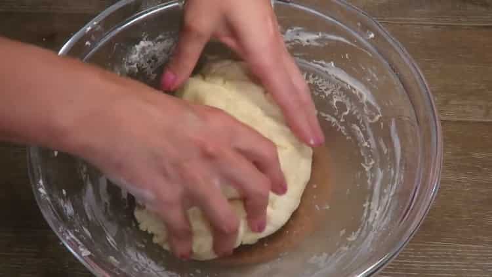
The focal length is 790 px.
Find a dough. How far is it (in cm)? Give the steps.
Location: (262, 119)
Opposite edges: (213, 257), (243, 64)
Size in pixels = √((243 − 213)² + (257 − 64)²) = 195 px
Actual size ≈ 16.5 cm
Distance = focal length × actual size / size in pixels = 790 × 16.5 / 195 = 66.8 cm
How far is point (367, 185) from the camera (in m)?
0.68
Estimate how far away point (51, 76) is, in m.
0.51
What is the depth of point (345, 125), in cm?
71.9
